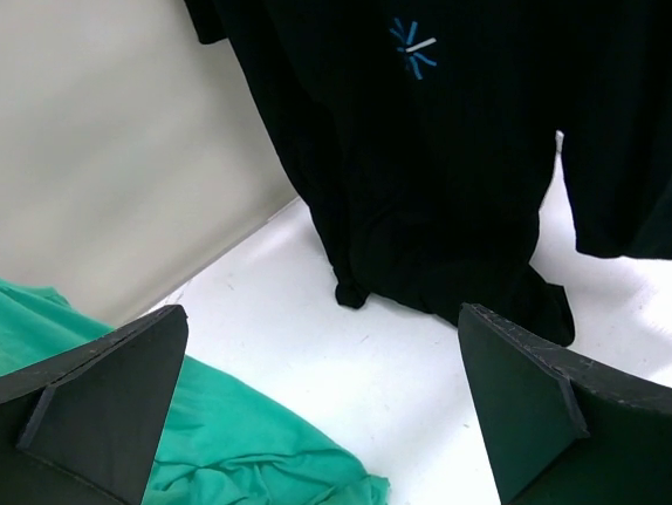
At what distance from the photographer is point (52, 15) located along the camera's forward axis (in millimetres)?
458

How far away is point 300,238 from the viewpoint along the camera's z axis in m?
0.667

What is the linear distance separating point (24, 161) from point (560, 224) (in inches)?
24.34

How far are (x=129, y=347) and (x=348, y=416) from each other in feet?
1.320

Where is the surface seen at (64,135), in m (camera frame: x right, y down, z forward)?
(-0.308, -0.133, 0.521)

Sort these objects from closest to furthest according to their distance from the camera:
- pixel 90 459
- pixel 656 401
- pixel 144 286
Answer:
pixel 656 401 → pixel 90 459 → pixel 144 286

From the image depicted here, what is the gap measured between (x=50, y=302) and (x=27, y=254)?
0.219m

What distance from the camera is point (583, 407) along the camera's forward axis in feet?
0.244

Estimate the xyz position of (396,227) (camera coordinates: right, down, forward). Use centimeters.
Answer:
(6.7, -2.7, 51.0)

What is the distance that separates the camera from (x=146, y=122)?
22.07 inches

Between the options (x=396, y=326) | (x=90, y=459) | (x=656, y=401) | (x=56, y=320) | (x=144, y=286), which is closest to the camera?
(x=656, y=401)

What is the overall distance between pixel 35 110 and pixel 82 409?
1.706 feet

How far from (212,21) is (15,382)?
501 millimetres

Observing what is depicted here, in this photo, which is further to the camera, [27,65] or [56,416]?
[27,65]

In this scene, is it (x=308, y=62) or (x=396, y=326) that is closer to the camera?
(x=308, y=62)

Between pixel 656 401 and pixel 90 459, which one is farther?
pixel 90 459

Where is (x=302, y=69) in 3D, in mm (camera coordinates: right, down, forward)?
(-30, -167, 421)

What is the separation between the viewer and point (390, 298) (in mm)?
534

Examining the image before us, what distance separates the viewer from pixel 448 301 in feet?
1.613

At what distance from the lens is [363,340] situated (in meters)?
0.529

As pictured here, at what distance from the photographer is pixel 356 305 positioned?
0.556m

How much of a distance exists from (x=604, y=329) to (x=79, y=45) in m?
0.611

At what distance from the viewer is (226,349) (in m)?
0.588
